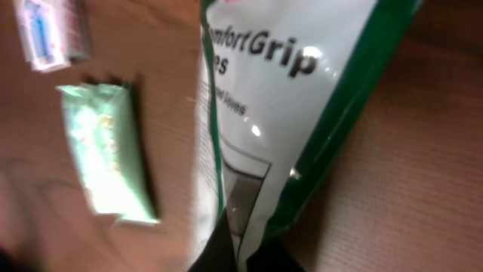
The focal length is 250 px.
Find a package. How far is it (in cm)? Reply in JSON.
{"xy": [101, 131], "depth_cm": 19.9}
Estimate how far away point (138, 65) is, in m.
0.204
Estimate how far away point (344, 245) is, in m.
0.157
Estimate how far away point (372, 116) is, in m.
0.138
